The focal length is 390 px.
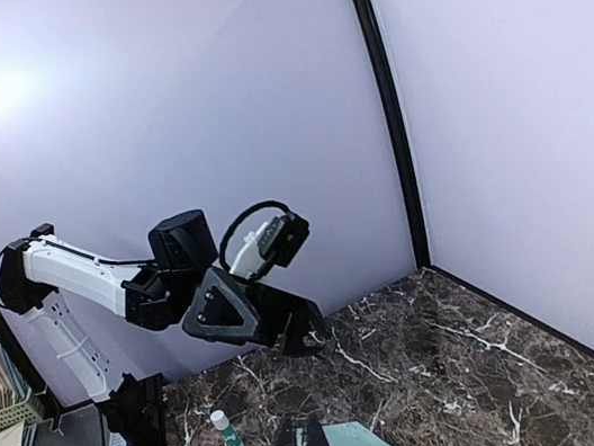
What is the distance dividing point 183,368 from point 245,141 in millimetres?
538

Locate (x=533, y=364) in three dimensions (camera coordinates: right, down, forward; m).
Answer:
(0.398, 0.234, 0.533)

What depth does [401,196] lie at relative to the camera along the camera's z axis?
3.074 ft

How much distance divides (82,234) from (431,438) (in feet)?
2.380

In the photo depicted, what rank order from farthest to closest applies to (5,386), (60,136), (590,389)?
1. (5,386)
2. (60,136)
3. (590,389)

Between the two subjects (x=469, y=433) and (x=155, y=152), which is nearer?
(x=469, y=433)

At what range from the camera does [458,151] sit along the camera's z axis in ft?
2.379

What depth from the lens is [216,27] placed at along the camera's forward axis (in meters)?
0.700

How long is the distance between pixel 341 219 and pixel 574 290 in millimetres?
526

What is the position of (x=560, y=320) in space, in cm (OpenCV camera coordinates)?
(48.7, 17.6, 58.1)

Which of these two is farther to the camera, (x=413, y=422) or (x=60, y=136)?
(x=60, y=136)

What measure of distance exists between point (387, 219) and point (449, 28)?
47.9 cm

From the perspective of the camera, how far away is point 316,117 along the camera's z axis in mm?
816

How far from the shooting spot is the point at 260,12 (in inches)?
28.46

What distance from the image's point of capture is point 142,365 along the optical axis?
80.6cm

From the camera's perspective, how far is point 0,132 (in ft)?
1.939

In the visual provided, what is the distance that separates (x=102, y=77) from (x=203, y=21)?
0.225 metres

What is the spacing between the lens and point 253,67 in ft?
2.446

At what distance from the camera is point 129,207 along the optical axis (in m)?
0.719

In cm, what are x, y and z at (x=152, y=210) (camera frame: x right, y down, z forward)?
(-29.0, -2.7, 73.8)

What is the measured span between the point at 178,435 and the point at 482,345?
23.01 inches

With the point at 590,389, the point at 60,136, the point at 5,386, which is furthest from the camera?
the point at 5,386
